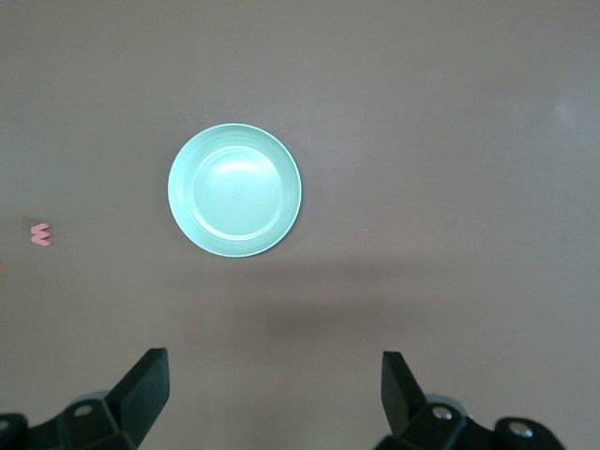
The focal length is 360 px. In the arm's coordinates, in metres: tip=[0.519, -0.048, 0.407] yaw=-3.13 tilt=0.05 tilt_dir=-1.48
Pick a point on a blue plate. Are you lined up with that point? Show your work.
Blue plate: at (234, 177)
Spot straight below the gripper: (294, 246)
Gap right in the image: about -0.090 m
Gap up in the image: about 0.108 m
Image right, in the arm's axes = (cos(yaw), sin(yaw)) = (cos(-3.13), sin(-3.13)) = (-1.000, -0.012)
Image up, in the arm's axes = (-sin(yaw), cos(yaw)) = (0.012, -1.000)
Move = gap right * image right + gap up * image up = -0.090 * (-1.000, -0.012) + 0.108 * (0.012, -1.000) = (0.091, -0.107) m
Target = tip + move = (0.519, -0.048) + (0.091, -0.107) = (0.610, -0.155) m
Length of the move = sqrt(0.091^2 + (-0.107)^2) = 0.140 m
Lined up (within 0.02 m)? 0.140 >= 0.02, so no
